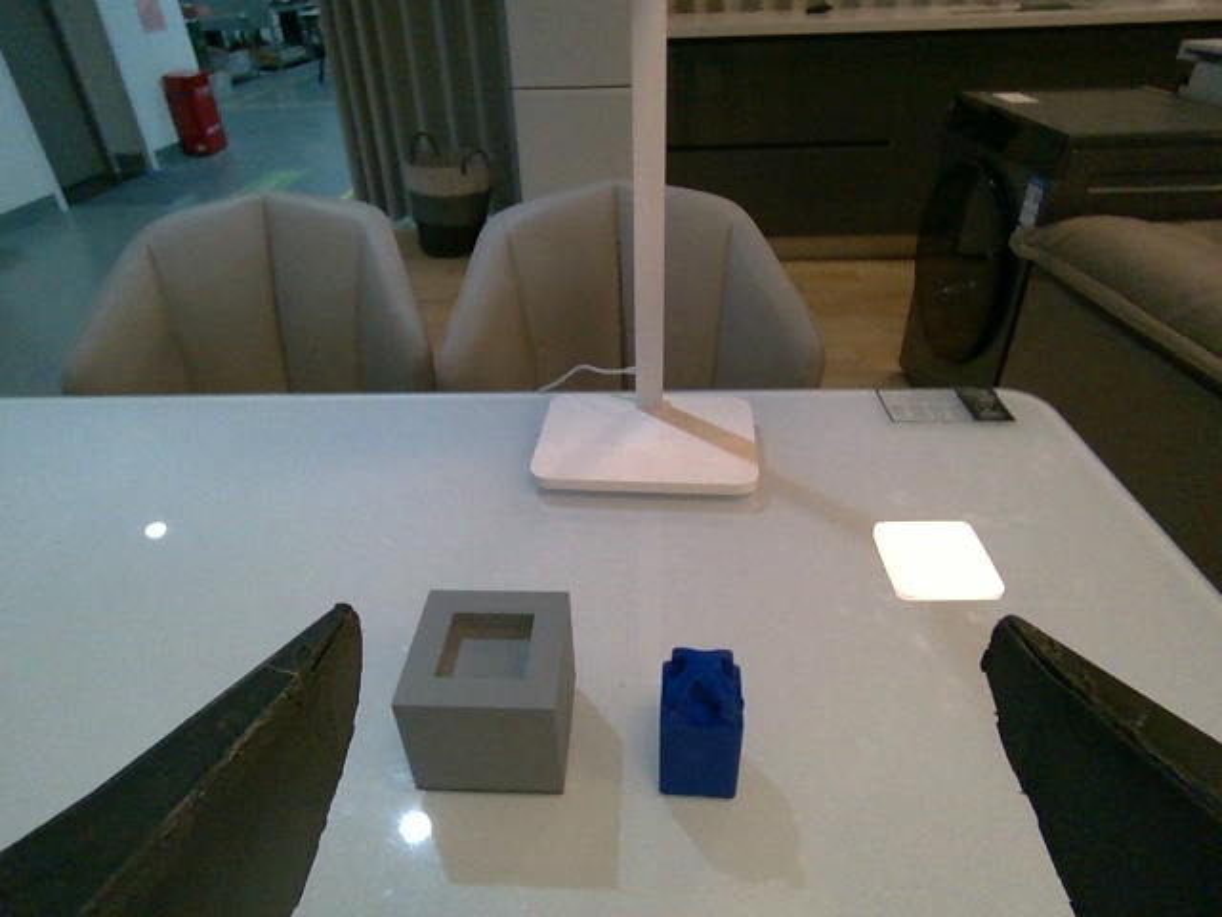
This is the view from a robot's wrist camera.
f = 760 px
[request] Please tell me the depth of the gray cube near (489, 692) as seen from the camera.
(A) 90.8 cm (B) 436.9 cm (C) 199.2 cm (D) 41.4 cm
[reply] D
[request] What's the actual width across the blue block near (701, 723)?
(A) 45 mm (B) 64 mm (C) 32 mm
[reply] A
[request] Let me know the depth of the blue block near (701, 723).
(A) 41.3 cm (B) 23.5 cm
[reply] A
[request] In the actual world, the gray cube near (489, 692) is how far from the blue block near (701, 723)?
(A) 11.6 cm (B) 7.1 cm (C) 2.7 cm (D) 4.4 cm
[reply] A
